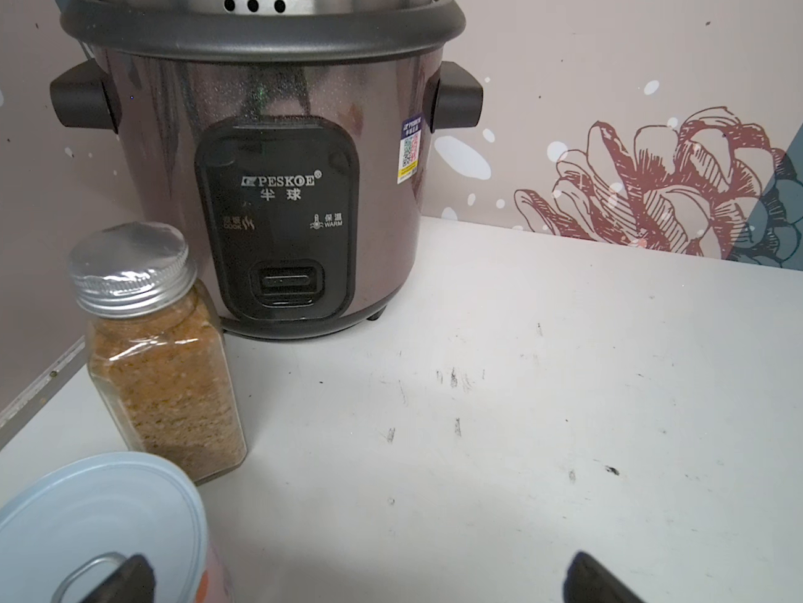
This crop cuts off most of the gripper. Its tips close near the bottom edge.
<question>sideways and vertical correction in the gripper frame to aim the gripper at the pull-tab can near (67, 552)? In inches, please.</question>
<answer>left: 3.5 in; down: 1.0 in</answer>
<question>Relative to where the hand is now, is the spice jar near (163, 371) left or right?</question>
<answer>left</answer>
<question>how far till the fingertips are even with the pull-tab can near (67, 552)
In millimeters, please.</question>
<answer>24 mm</answer>
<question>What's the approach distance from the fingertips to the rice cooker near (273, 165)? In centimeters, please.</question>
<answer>13.2 cm</answer>
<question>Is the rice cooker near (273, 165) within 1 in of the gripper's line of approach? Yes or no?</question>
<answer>no</answer>
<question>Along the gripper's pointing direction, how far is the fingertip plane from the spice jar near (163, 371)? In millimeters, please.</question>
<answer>76 mm</answer>
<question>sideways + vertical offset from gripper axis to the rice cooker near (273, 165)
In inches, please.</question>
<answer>left: 1.4 in; up: 2.7 in</answer>
